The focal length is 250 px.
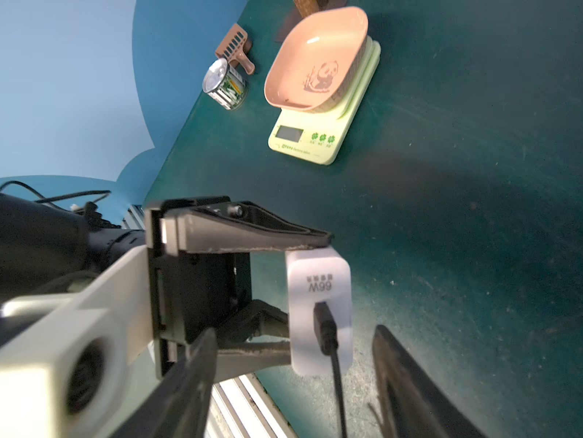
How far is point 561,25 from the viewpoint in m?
0.242

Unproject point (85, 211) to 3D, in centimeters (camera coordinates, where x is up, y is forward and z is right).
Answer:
(0.6, 20.5, -17.4)

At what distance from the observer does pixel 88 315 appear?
83 mm

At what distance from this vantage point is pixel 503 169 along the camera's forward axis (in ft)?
0.783

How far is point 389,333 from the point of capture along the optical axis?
0.092 metres

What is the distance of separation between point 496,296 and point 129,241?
0.303 m

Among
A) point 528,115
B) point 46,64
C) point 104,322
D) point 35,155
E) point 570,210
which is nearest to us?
point 104,322

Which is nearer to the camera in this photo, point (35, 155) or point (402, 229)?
point (402, 229)

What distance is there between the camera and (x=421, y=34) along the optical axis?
0.327 m

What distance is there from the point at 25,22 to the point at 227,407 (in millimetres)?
747

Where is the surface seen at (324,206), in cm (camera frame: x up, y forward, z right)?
(1.8, 33.9, 4.6)

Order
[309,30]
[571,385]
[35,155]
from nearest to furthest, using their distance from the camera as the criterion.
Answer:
[571,385]
[309,30]
[35,155]

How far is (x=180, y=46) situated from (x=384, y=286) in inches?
28.89

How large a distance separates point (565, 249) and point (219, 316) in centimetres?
27.5

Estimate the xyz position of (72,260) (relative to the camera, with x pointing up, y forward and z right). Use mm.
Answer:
(-26, 165, -148)

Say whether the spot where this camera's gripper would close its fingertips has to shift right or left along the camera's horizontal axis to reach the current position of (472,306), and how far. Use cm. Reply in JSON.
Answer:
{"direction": "right", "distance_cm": 16.3}

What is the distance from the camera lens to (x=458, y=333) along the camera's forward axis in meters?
0.227

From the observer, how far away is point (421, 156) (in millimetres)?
285

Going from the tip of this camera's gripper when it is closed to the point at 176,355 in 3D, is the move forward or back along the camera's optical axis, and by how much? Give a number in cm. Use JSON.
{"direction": "forward", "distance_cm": 4.9}

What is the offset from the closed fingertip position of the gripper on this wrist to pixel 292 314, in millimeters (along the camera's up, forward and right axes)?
(7, 13, 1)

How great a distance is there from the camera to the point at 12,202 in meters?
0.144

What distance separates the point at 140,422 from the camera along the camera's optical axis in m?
0.067

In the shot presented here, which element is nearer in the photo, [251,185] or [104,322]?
[104,322]

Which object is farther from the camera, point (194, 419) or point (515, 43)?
point (515, 43)

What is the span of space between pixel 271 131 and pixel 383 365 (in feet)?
1.361

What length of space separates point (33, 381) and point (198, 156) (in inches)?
21.99

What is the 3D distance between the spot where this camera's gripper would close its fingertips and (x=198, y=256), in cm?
7.9
